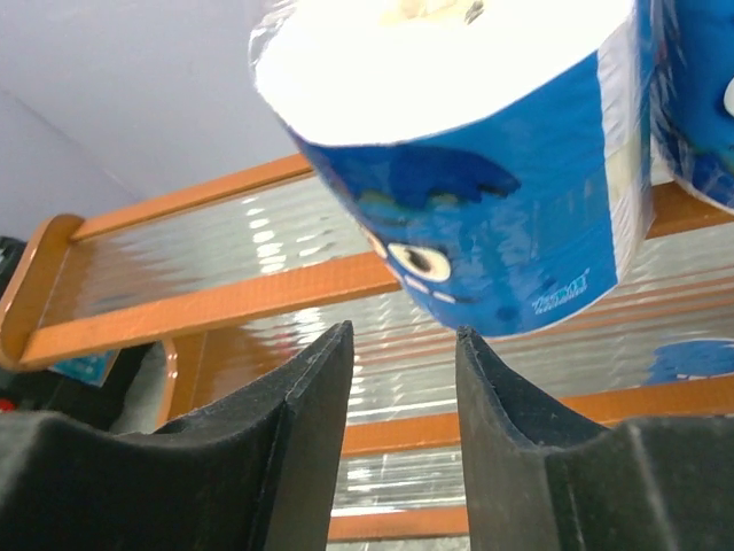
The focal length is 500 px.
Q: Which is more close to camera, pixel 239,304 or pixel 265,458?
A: pixel 265,458
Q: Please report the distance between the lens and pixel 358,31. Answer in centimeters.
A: 14.2 centimetres
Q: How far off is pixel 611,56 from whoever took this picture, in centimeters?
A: 10.8 centimetres
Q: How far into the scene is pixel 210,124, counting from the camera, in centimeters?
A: 68.6 centimetres
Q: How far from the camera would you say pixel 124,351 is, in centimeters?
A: 67.4 centimetres
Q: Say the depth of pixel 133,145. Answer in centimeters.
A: 77.5 centimetres
